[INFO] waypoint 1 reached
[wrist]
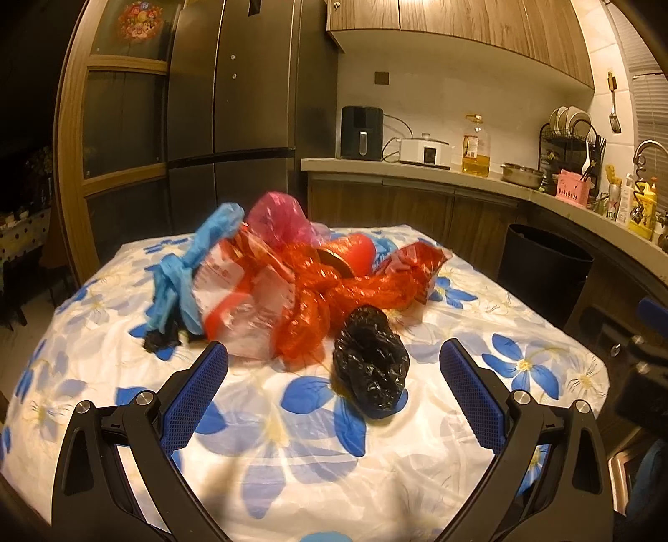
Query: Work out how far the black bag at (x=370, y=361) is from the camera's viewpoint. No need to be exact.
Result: Roughly 19 centimetres.
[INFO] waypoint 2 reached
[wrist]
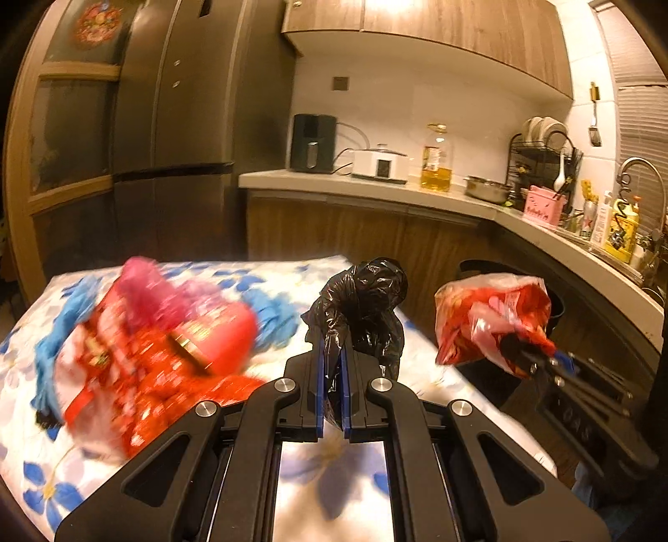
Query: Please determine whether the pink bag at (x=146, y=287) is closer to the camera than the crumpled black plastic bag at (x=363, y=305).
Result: No.
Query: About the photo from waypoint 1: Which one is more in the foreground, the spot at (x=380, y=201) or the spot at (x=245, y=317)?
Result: The spot at (x=245, y=317).
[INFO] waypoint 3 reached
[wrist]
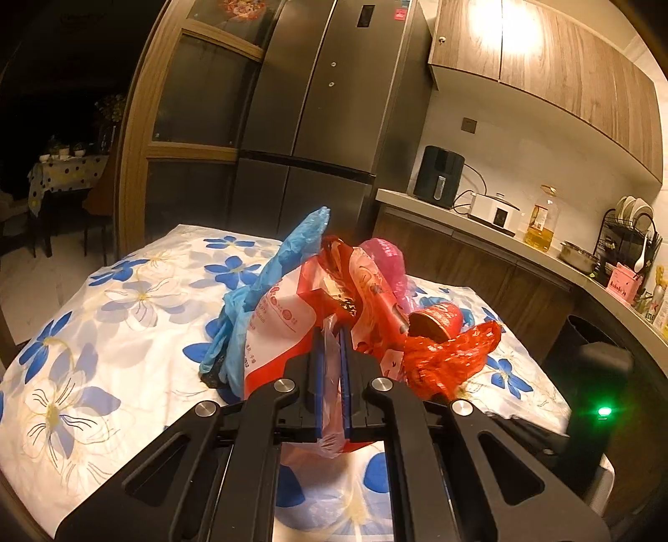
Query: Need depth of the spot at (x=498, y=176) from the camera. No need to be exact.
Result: Roughly 120 centimetres.
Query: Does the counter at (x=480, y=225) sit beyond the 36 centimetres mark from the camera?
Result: Yes.
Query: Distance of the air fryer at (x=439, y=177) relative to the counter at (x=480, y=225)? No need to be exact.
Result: Roughly 40 centimetres.
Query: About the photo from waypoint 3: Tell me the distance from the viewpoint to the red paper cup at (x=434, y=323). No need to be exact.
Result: Roughly 25 centimetres.
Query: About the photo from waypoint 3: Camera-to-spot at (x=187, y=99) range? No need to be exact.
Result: Roughly 84 centimetres.
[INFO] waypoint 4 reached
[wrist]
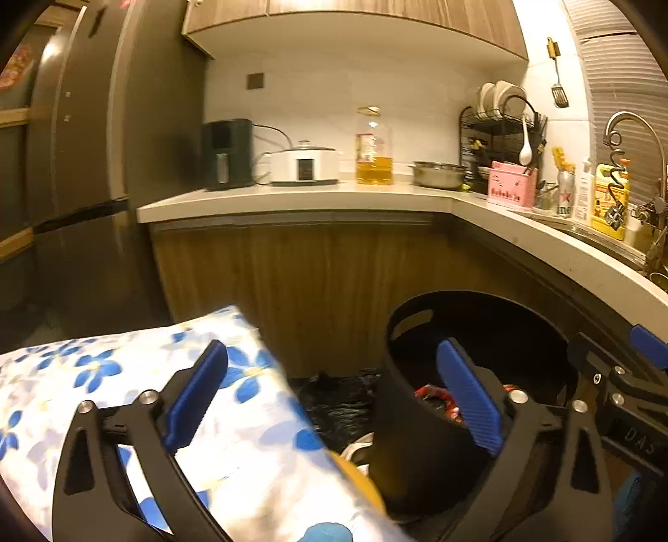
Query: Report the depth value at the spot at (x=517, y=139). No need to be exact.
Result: Roughly 87 centimetres.
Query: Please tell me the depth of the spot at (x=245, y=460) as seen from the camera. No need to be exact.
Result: Roughly 18 centimetres.
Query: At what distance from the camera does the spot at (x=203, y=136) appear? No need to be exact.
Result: Roughly 88 centimetres.
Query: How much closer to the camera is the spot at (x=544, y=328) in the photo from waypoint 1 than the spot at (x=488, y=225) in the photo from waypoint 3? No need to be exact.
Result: 81 centimetres.
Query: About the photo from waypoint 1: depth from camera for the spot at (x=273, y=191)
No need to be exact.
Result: Roughly 98 centimetres.
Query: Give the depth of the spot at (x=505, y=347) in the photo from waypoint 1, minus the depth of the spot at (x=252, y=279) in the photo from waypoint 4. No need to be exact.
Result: -54 centimetres.
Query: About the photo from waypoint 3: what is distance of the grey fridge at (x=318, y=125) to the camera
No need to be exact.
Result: Roughly 93 centimetres.
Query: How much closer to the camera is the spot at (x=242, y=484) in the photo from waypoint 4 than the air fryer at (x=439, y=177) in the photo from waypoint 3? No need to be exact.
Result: 98 centimetres.
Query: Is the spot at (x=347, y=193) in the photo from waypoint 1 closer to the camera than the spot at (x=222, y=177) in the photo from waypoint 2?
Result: No.
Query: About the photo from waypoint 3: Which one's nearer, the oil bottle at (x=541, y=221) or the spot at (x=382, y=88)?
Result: The spot at (x=382, y=88).
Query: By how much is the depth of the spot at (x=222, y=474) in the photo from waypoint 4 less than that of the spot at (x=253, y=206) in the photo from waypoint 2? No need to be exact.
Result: 81 centimetres.
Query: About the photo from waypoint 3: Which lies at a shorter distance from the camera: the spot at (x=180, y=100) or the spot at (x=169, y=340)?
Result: The spot at (x=169, y=340).
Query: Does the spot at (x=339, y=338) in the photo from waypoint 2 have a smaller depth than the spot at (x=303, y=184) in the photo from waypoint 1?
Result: Yes.
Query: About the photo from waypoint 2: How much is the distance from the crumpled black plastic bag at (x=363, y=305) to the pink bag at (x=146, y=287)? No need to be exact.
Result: Roughly 22 centimetres.
